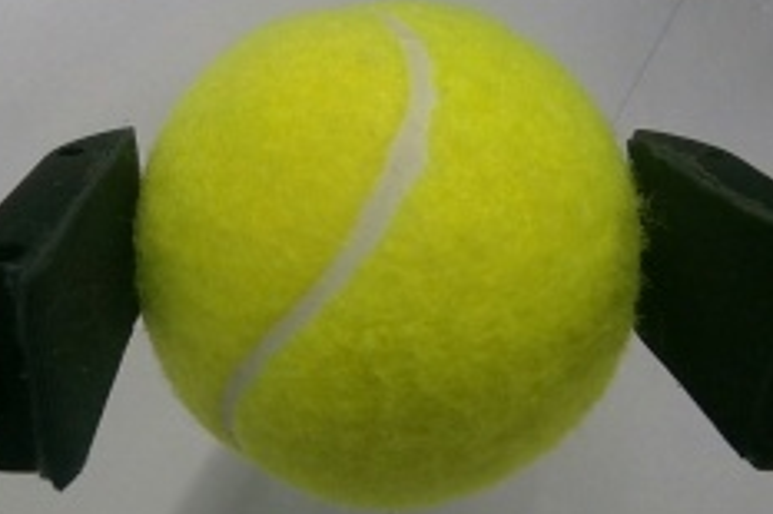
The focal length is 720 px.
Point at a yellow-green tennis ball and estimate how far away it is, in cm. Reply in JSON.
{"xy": [389, 237], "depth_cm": 6.8}
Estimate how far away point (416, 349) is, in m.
0.070
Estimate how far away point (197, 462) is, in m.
0.163
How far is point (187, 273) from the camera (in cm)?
7.7
